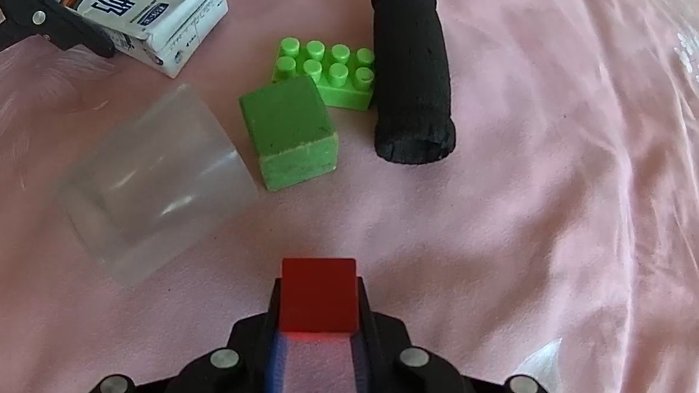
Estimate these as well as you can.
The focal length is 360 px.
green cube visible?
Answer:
Yes.
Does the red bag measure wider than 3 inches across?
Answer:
No red bag in view.
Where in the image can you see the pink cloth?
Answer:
x=556, y=201
